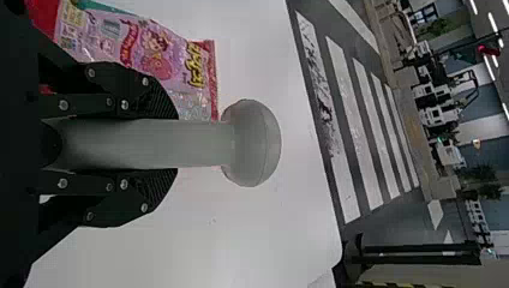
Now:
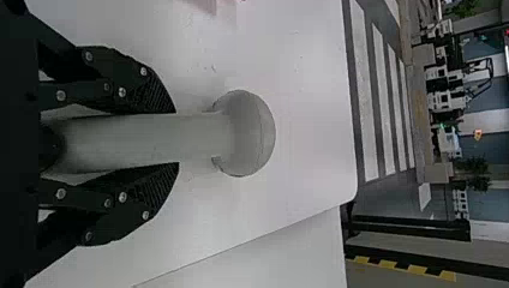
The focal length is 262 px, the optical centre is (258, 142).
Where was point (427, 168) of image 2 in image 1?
[432, 185]
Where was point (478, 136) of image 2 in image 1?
[477, 145]
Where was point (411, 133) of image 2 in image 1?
[409, 153]
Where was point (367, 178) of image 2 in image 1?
[372, 206]
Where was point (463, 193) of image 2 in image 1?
[477, 203]
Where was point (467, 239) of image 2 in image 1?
[477, 262]
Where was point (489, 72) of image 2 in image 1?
[474, 82]
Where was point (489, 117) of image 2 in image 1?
[484, 123]
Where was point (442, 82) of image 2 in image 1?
[430, 98]
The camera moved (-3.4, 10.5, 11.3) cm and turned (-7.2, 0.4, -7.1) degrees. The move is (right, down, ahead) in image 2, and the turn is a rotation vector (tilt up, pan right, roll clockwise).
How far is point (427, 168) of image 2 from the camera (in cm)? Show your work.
In image 1: (432, 185)
Lens distortion: small
Without the rotation = (432, 185) rotated by (7.2, -0.4, 7.1) degrees = (422, 172)
Shift in x = 422 - 427 = -5 px, too small to triangulate
Estimated depth ~ 574.5 cm
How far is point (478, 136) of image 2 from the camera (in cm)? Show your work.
In image 1: (477, 145)
Lens distortion: small
Without the rotation = (477, 145) rotated by (7.2, -0.4, 7.1) degrees = (474, 139)
Shift in x = 474 - 478 = -4 px, too small to triangulate
Estimated depth ~ 885.7 cm
